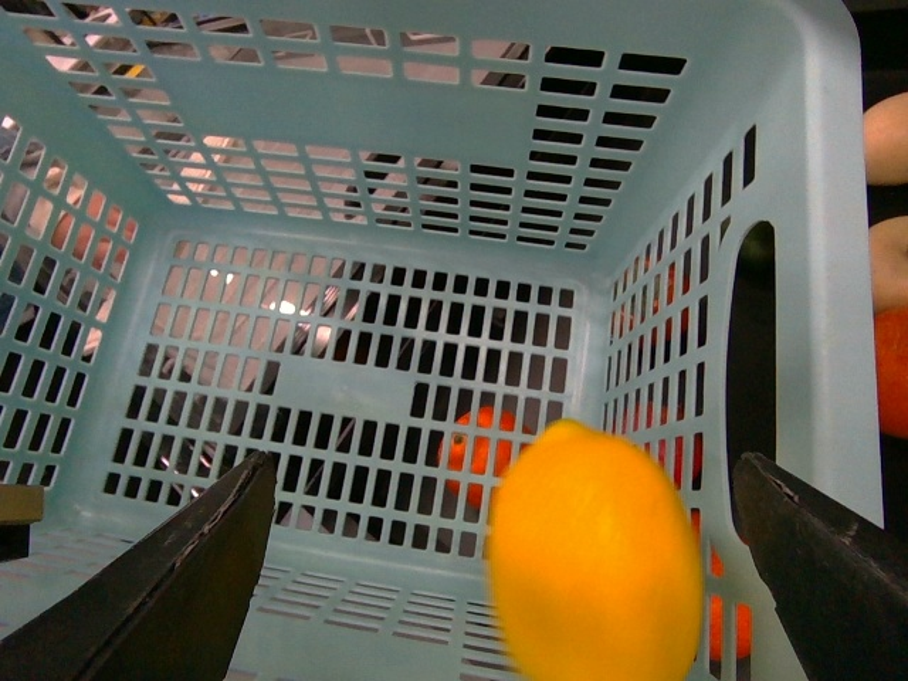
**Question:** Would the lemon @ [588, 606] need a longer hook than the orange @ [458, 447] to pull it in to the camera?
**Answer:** no

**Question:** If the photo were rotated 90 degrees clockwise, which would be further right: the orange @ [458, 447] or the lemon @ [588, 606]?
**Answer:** the orange

